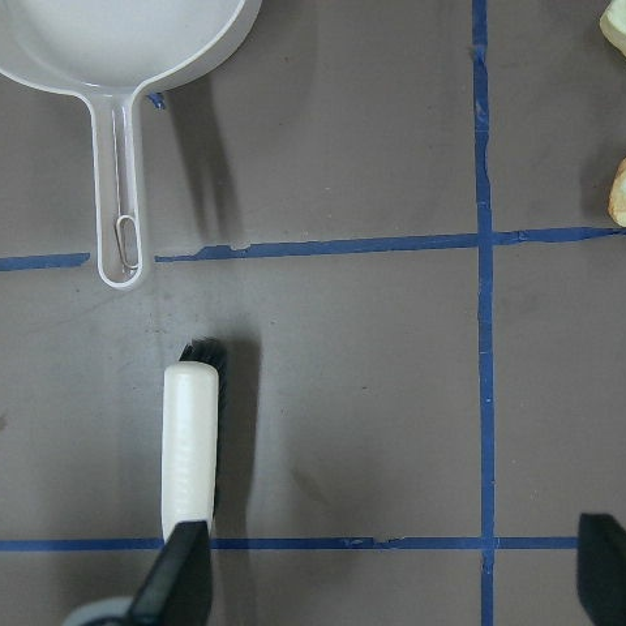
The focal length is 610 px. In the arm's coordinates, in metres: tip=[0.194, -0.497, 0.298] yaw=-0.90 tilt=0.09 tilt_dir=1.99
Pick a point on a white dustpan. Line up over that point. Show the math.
White dustpan: at (104, 52)
Spot straight below the gripper: (396, 353)
Offset right in the image ≈ -0.210 m
Offset up in the image ≈ 0.228 m
Image right, in the arm's axes = (cos(yaw), sin(yaw)) = (cos(-0.90), sin(-0.90)) = (0.622, -0.783)
Image up, in the arm's axes = (-sin(yaw), cos(yaw)) = (0.783, 0.622)
Move = offset right · image right + offset up · image up = -0.210 · (0.622, -0.783) + 0.228 · (0.783, 0.622) = (0.048, 0.306) m
Target = tip + move = (0.194, -0.497) + (0.048, 0.306) = (0.242, -0.191) m
Distance to move = √(0.048² + 0.306²) = 0.310 m
Lined up before the move (within 0.02 m)? 0.310 ≥ 0.02, so no
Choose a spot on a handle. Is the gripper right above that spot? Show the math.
Handle: at (116, 133)
Spot straight below the gripper: (396, 353)
Offset right in the image ≈ -0.178 m
Offset up in the image ≈ 0.157 m
Image right, in the arm's axes = (cos(yaw), sin(yaw)) = (cos(-0.90), sin(-0.90)) = (0.622, -0.783)
Image up, in the arm's axes = (-sin(yaw), cos(yaw)) = (0.783, 0.622)
Move = offset right · image right + offset up · image up = -0.178 · (0.622, -0.783) + 0.157 · (0.783, 0.622) = (0.012, 0.237) m
Target = tip + move = (0.194, -0.497) + (0.012, 0.237) = (0.206, -0.260) m
Distance to move = √(0.012² + 0.237²) = 0.237 m
Lined up (within 0.02 m)? 0.237 ≥ 0.02, so no
